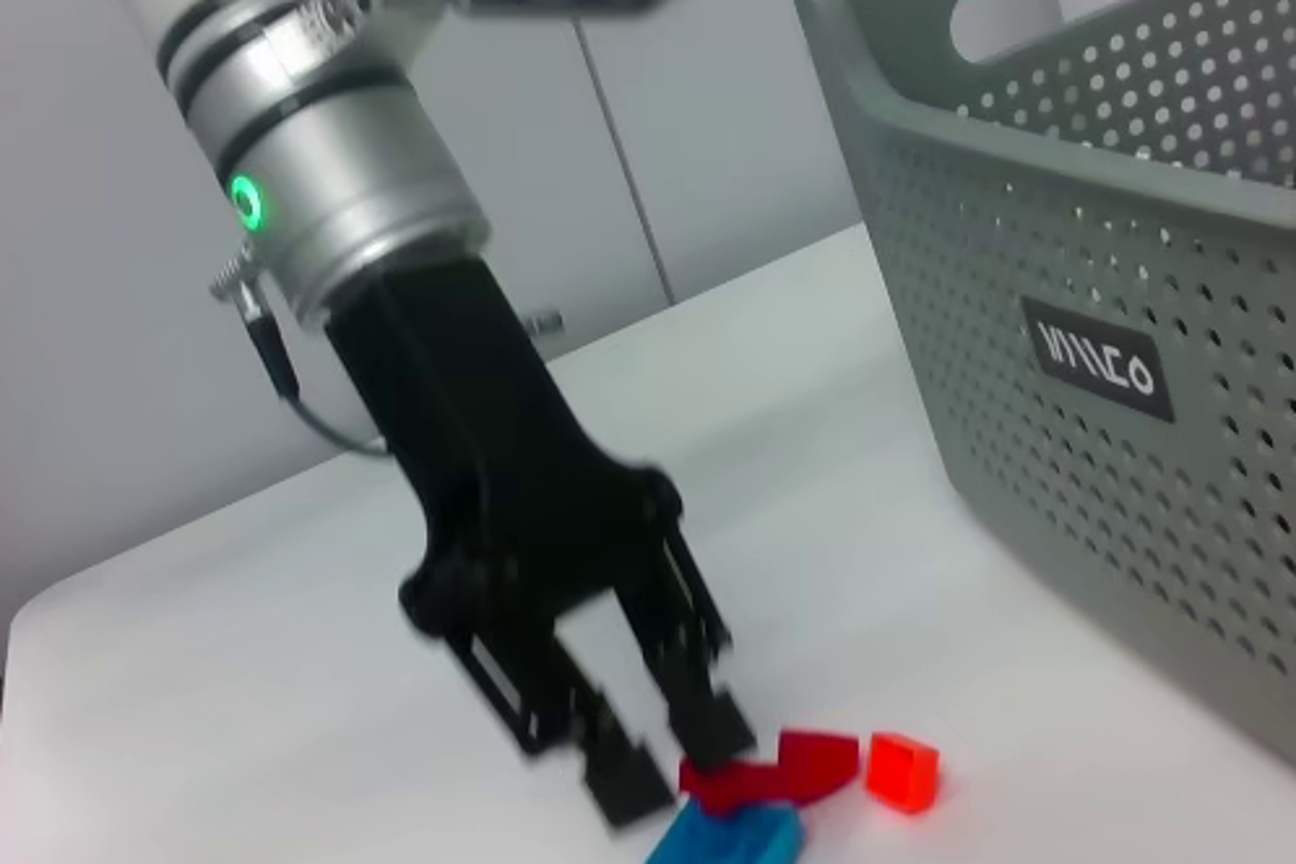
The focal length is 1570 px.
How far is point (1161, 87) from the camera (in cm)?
56.5
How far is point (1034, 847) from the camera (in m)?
0.394
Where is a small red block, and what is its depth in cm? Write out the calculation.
Pixel: (901, 776)
Opposite edges: (870, 762), (939, 785)
Size in pixels = √((939 - 870)² + (785 - 762)²) = 73 px
Real size ≈ 1.9 cm
Distance from the camera = focal length · real size / size in pixels = 1570 · 1.9 / 73 = 40.9 cm
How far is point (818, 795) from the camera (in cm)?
43.4
